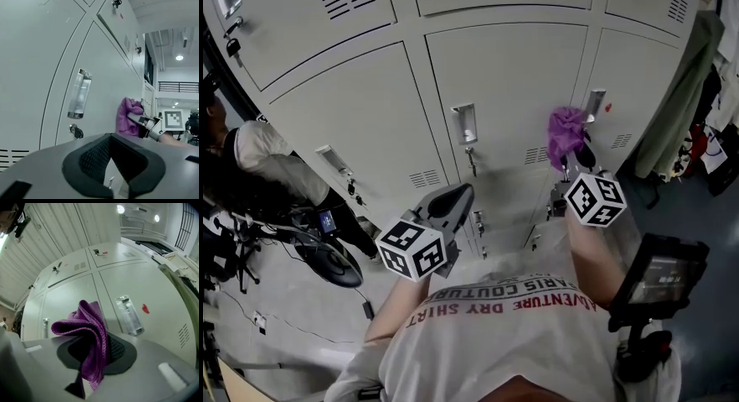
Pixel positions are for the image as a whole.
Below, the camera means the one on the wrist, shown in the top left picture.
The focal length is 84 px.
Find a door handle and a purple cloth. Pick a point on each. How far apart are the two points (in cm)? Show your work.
Door handle: at (76, 95), depth ≈ 17.6 cm
Purple cloth: at (122, 120), depth ≈ 29.6 cm
Difference across the image ≈ 15.3 cm
Depth difference = 29.6 − 17.6 = 12.0 cm
Total distance = √(difference across the image² + depth difference²) = √(15.3² + 12.0²) = 19.4 cm
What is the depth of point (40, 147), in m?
0.108
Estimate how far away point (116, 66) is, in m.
0.308
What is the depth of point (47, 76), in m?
0.122
